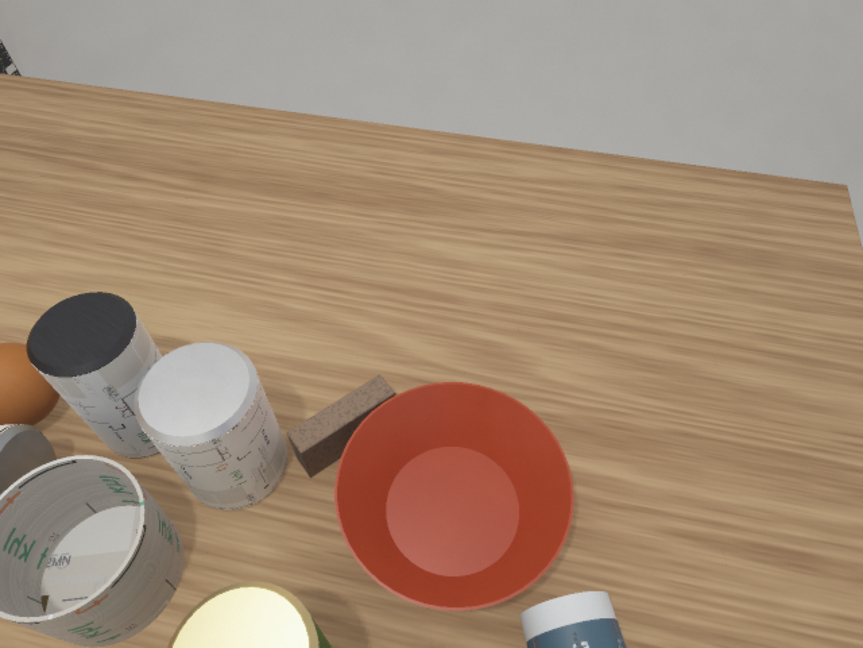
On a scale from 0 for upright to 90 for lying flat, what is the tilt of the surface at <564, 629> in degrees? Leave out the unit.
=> 70
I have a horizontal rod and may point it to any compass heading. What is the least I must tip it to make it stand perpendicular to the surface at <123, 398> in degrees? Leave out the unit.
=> 0
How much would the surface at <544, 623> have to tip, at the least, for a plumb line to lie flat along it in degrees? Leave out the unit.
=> 47
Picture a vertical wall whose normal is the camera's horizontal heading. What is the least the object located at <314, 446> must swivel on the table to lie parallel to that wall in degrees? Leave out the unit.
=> 37
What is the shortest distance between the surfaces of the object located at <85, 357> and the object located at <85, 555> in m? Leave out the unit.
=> 0.033
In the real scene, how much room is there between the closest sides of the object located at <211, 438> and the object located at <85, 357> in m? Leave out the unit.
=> 0.015
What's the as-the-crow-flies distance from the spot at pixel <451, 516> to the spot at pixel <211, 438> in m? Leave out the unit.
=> 0.174
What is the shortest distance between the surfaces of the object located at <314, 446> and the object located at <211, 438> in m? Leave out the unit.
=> 0.006
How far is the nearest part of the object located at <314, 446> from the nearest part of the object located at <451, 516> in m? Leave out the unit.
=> 0.006
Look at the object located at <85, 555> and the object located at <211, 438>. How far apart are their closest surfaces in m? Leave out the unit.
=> 0.020
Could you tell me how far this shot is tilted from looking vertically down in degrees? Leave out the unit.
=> 37
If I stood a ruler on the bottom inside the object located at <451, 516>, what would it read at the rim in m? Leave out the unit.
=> 0.042
